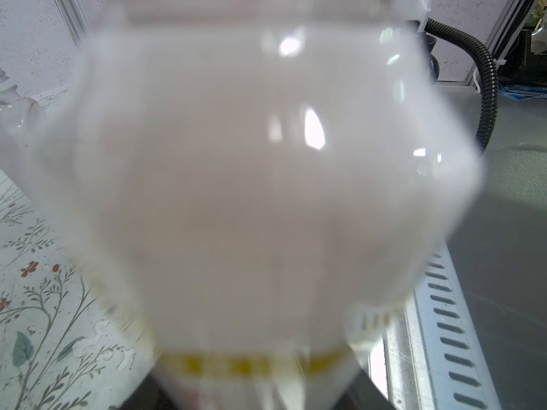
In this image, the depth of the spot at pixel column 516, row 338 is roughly 0.187 meters.
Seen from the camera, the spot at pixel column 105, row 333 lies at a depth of 0.186 meters.
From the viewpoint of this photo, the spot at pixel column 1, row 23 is 0.480 meters away.
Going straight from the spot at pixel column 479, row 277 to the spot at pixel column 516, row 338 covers 0.046 meters.
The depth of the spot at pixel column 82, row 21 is 0.608 meters.
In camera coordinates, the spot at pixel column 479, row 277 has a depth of 0.219 meters.
